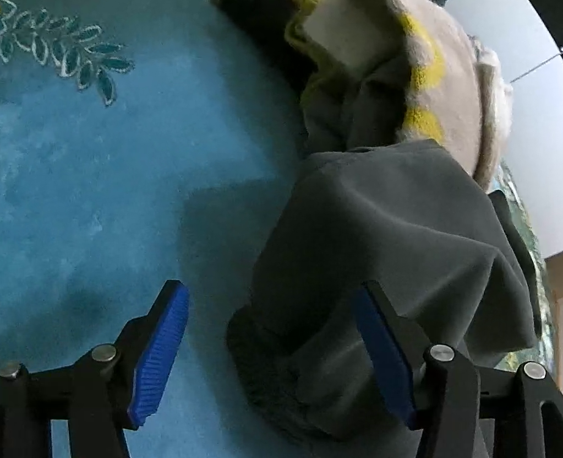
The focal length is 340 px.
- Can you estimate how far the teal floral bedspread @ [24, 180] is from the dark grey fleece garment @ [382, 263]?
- About 6.6 inches
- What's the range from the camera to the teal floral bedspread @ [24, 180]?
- About 5.0 inches
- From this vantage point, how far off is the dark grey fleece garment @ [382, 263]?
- About 5.2 inches
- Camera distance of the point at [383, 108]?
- About 8.6 inches
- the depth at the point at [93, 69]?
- About 6.7 inches
